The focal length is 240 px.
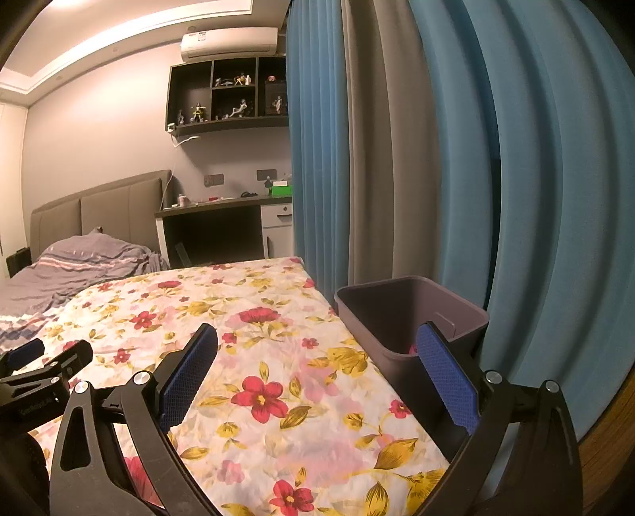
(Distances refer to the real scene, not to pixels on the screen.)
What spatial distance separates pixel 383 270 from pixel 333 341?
0.308 metres

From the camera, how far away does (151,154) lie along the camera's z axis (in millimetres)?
1603

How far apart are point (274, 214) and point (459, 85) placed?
1.337 m

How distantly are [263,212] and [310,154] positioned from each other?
1.929 ft

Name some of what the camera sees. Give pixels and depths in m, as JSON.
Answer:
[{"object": "floral cloth", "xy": [254, 341], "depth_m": 0.384}, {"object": "grey plastic bin", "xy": [401, 314], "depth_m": 0.538}]

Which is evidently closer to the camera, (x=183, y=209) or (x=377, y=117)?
(x=377, y=117)

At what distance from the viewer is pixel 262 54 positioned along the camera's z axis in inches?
55.24

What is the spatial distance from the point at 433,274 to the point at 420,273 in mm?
31

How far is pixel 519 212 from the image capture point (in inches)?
10.21

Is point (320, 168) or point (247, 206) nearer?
point (320, 168)

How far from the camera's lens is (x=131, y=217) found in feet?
4.809

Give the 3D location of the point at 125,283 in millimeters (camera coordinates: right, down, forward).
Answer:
(-617, 76, 615)

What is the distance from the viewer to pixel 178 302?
0.512m

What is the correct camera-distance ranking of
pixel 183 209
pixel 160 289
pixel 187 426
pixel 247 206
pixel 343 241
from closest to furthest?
pixel 187 426
pixel 160 289
pixel 343 241
pixel 183 209
pixel 247 206

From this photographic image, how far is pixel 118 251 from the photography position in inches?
51.91

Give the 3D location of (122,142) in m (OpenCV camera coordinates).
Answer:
(-1.703, -1.029, 1.461)

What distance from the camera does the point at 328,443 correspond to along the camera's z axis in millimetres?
203

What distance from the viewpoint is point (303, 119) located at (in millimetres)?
1109
